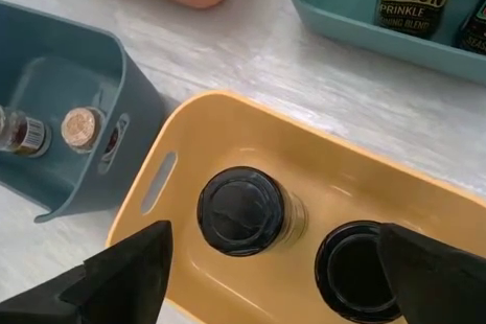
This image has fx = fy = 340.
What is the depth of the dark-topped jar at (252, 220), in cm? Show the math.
Real span: about 4.1 cm
Opposite edges: (234, 167), (263, 250)
Span in pixels = sqrt((263 - 234)^2 + (250 - 167)^2) = 88 px
Distance from the camera = focal length * real span / span in pixels = 340 * 4.1 / 88 = 15.8 cm
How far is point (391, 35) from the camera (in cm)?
20.9
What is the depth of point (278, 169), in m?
0.267
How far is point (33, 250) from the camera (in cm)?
32.4
